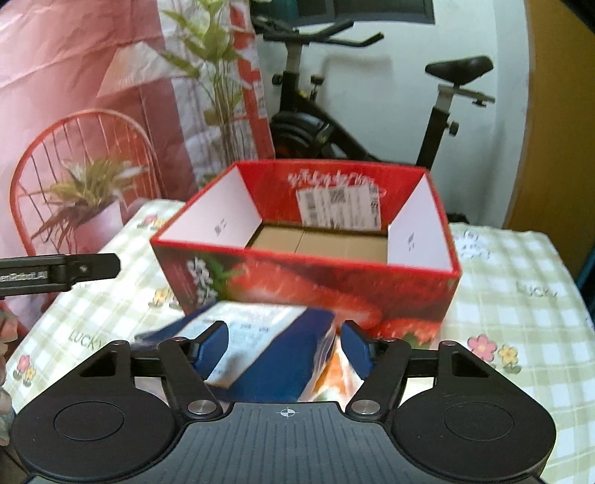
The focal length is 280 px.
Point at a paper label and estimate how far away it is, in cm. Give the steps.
Pixel: (333, 207)
Endpoints: (299, 211), (379, 207)
Apparent size = √((379 − 299)² + (211 − 207)²) = 80 px
True size ≈ 12.9 cm
Distance from the camera = focal length × true size / apparent size = 280 × 12.9 / 80 = 45.1 cm
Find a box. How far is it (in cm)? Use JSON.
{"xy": [356, 241], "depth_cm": 43.5}
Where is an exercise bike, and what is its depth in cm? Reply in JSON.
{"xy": [302, 130], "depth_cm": 102.6}
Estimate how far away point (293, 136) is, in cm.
106.2
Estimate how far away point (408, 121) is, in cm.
103.1
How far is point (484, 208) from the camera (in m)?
0.980
